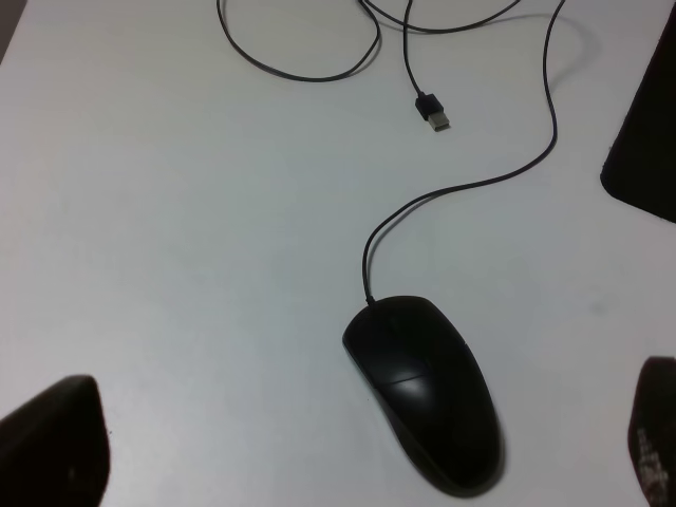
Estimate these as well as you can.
The camera sees the mouse at 423,391 at a depth of 13.2 in.
The z-distance from the camera to the surface at 51,184 is 18.0 in.
Of the surface at 408,87 and the surface at 189,268, the camera is farther from the surface at 408,87.
The range from the camera to the surface at 233,225 is 17.0 in.
In this image, the depth of the surface at 481,243 is roughly 16.6 in.
The camera sees the surface at 76,139 at a depth of 19.1 in.
The surface at 527,109 lies at roughly 19.6 in from the camera.
